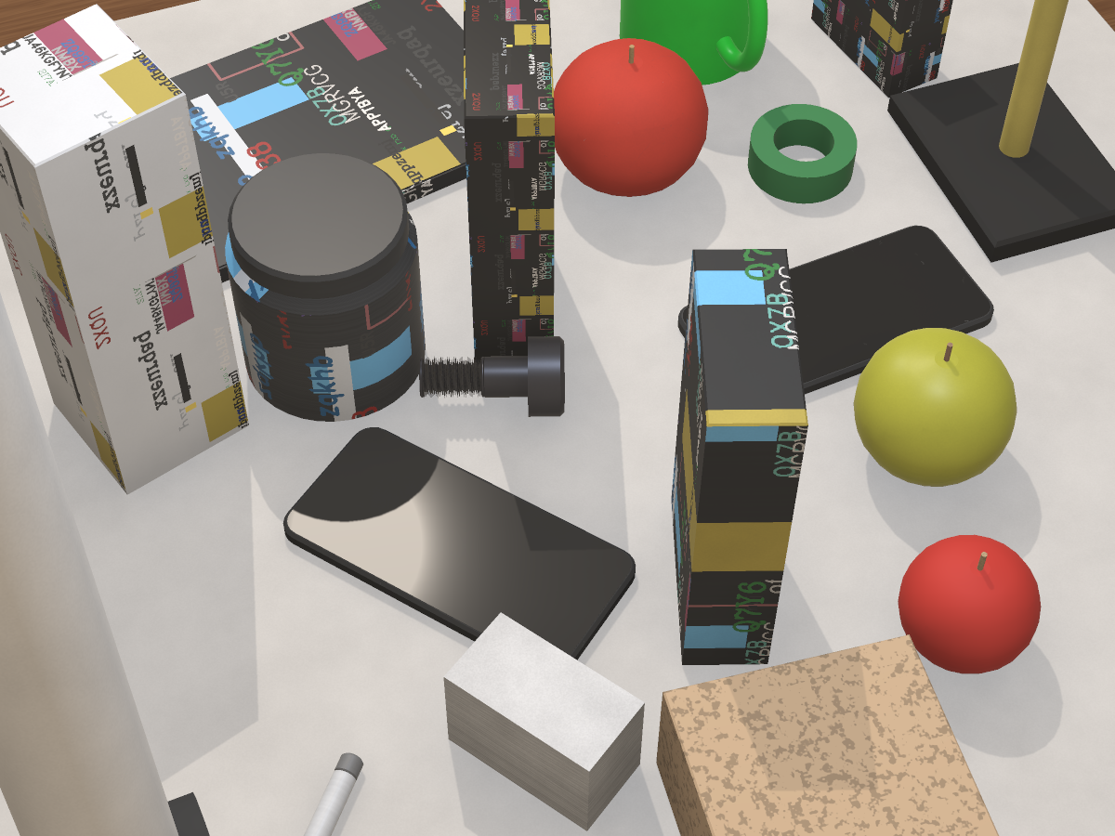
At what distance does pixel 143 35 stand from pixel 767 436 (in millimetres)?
541

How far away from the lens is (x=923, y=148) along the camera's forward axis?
3.400ft

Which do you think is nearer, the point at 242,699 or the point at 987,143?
the point at 242,699

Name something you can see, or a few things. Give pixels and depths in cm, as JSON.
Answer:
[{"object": "bolt", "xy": [505, 376], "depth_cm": 91.6}, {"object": "phone", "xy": [457, 544], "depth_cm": 87.8}]

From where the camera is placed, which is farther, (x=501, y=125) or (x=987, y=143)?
(x=987, y=143)

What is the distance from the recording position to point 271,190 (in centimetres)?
88.6

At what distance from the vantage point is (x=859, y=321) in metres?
0.963

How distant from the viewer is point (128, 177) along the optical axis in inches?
30.51

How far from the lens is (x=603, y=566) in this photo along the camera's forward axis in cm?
87.2

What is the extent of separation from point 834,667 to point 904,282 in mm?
267

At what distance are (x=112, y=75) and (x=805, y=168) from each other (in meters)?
0.389

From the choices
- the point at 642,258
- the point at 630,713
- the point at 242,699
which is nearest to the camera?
the point at 630,713

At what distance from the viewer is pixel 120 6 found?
8.182ft

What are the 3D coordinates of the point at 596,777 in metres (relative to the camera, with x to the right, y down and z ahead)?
(0.016, 0.142, 0.774)

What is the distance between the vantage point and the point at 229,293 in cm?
98.3

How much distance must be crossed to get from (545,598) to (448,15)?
1.289ft

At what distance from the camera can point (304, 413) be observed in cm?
92.3

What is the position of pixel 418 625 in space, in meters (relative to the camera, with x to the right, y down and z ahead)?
(-0.061, 0.091, 0.861)
